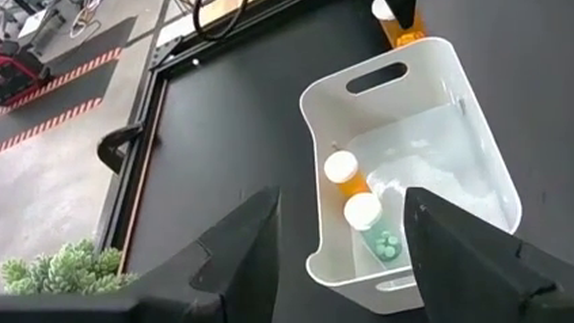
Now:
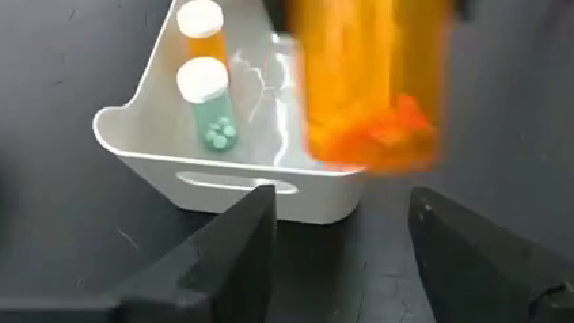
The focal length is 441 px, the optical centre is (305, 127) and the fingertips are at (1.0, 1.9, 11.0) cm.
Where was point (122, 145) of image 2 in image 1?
[332, 279]
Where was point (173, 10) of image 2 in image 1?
[318, 168]
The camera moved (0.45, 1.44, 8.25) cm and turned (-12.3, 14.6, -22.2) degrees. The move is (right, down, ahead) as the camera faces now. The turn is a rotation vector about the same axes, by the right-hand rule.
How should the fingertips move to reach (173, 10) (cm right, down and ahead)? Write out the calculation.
Same point in image 1: (318, 168)
Lens distortion: small
With the camera's turn undone = (318, 168) rotated by (12.3, -14.6, 22.2) degrees = (208, 54)
Parallax in y = 54 − 10 = 44 px
Pixels from centre = 54 − 127 = -73 px
Depth = (focal length × move down − pixels from centre × move ahead) / parallax = (441 × 1.44 − (-73) × 8.25) / 44 = (635.04 − (-602.25)) / 44 = 1237.29 / 44 = 28.1 cm
Right of the camera = (x − centre x) × depth / focal length = (173 − 305) × 28.1 / 441 = -8.4 cm
Down from the camera = (y − centre y) × depth / focal length = (10 − 127) × 28.1 / 441 = -7.5 cm
Offset = (right, down, depth) − fingertips = (-8.4, -7.5, 28.1) − (1.0, 1.9, 11.0) = (-9.4, -9.4, 17.1) cm
Would the fingertips close on that exact spot? no
